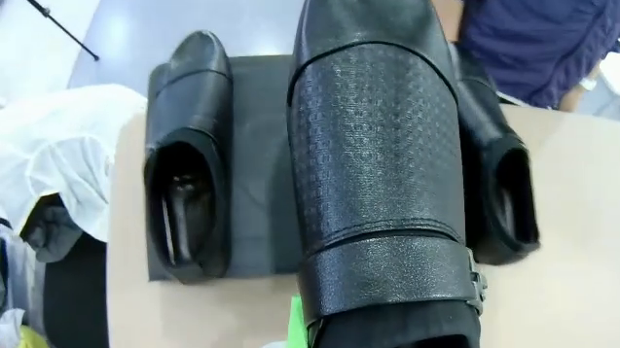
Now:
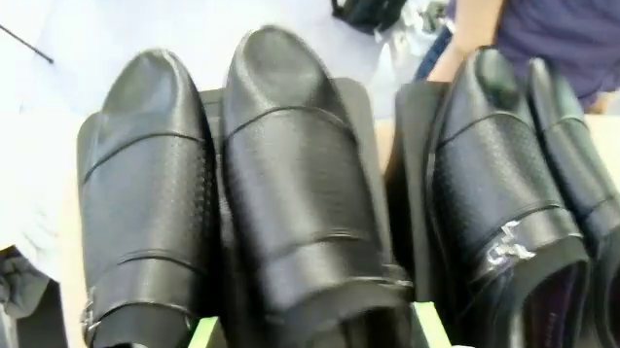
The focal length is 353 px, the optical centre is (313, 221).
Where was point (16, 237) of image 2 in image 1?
[61, 185]
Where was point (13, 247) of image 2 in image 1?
[57, 195]
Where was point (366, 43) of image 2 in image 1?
hidden
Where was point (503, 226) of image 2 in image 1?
hidden
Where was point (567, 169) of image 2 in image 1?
[464, 108]
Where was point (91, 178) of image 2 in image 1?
[160, 93]
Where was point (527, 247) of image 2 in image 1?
hidden
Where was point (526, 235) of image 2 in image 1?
hidden
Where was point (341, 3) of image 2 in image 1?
hidden
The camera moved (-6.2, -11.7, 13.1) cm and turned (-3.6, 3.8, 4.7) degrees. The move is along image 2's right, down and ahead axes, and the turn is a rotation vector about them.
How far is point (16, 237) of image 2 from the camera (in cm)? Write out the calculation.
In image 1: (61, 185)
Lens distortion: too large to triangulate
Depth by eye ≈ 57.8 cm
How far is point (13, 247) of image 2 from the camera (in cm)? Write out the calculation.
In image 1: (57, 195)
Lens distortion: too large to triangulate
Depth by eye ≈ 60.2 cm
